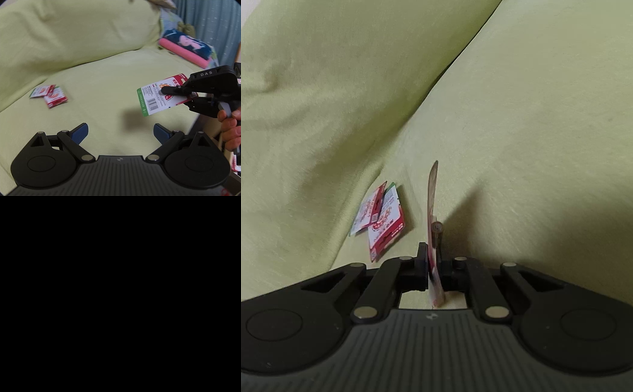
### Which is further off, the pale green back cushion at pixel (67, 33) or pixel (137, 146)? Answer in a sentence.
It's the pale green back cushion at pixel (67, 33).

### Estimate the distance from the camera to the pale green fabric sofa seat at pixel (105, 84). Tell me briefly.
50.7 cm from the camera.

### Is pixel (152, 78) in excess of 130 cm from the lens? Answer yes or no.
no

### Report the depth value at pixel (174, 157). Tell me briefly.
Roughly 5.8 cm.

